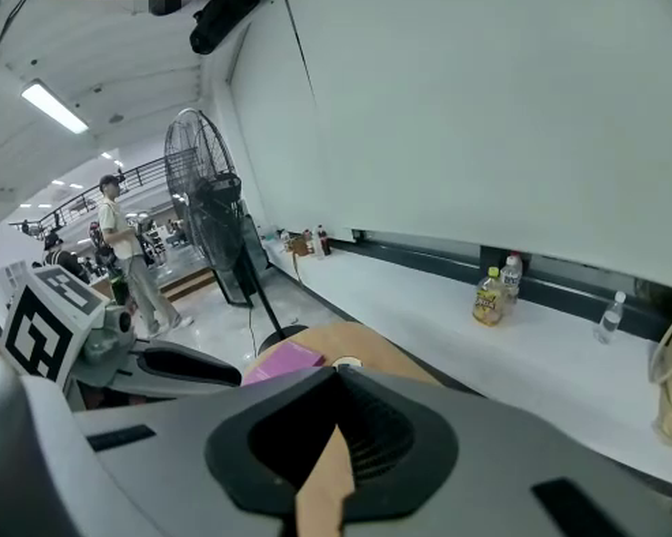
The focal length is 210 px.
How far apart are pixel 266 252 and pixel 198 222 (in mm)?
1925

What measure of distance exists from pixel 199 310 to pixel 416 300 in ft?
7.90

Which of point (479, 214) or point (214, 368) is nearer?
point (214, 368)

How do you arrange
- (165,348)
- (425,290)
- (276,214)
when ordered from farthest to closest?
(276,214) > (425,290) > (165,348)

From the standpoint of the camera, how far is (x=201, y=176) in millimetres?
834

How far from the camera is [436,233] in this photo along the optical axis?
0.78 meters

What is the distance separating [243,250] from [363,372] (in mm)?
1089

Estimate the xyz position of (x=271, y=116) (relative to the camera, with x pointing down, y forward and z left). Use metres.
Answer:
(-1.275, 1.461, 0.537)

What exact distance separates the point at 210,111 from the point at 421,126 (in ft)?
11.06

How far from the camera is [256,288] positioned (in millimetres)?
1127

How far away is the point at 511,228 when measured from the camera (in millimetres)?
533

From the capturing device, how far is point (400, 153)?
752 millimetres

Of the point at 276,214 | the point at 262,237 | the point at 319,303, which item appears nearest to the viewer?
the point at 319,303

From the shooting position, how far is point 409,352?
93.5 cm

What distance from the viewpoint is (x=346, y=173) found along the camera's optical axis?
42.16 inches

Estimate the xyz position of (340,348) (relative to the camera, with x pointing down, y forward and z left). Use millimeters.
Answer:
(253, 631, -13)

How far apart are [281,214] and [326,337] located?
5.914 ft

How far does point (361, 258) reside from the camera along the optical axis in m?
1.39

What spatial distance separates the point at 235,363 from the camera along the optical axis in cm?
130.9

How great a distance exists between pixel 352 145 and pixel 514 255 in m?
0.86

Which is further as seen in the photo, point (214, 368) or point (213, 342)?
point (213, 342)

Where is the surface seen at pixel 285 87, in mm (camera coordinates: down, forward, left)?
(-1248, 1135, 348)

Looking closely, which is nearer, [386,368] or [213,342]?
[386,368]
